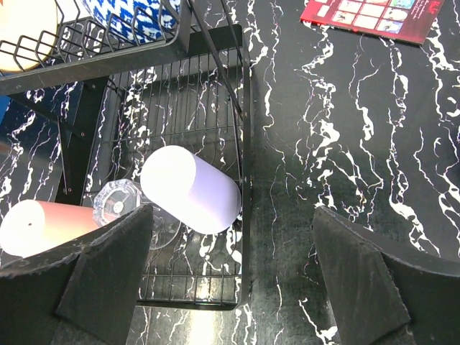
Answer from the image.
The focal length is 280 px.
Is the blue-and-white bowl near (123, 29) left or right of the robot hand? The answer is left.
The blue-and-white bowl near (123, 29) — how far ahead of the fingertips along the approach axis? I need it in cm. 19.2 cm more.
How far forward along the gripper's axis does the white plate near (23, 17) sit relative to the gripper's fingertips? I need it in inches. 9.4 in along the approach axis.
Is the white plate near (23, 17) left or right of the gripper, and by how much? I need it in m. Approximately 0.220 m to the left.
